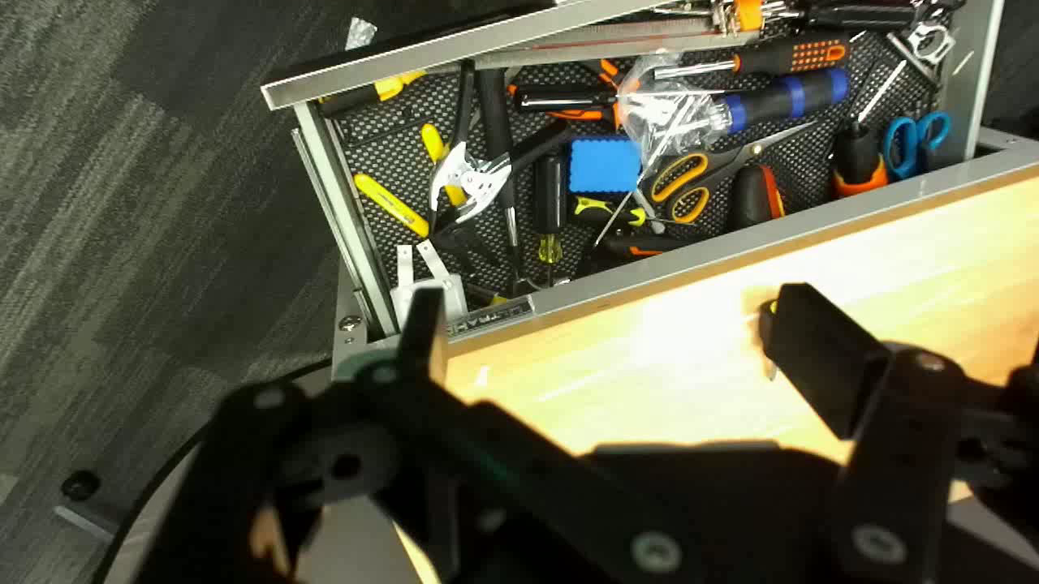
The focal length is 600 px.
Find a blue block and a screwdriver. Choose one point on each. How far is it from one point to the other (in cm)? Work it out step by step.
Blue block: pixel (604, 156), depth ≈ 55.6 cm
Screwdriver: pixel (813, 51), depth ≈ 56.5 cm
Offset in the image plane ≈ 22.4 cm
Depth offset = 56.5 - 55.6 = 0.9 cm
Total distance = sqrt(offset in the image plane^2 + depth offset^2) = sqrt(22.4^2 + 0.9^2) = 22.4 cm
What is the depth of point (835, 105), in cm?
61.7
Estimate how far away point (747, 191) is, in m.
0.62
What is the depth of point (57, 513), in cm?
134.7
